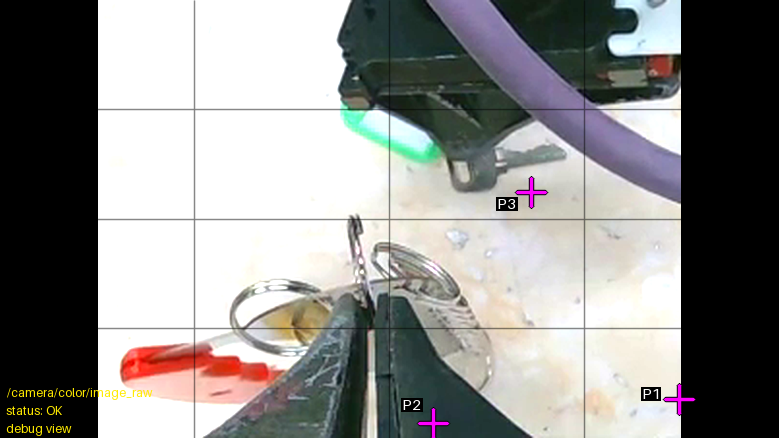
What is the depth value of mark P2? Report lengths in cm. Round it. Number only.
8
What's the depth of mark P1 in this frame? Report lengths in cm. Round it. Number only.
30
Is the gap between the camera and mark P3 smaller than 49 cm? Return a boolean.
true
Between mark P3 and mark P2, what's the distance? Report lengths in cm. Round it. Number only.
25
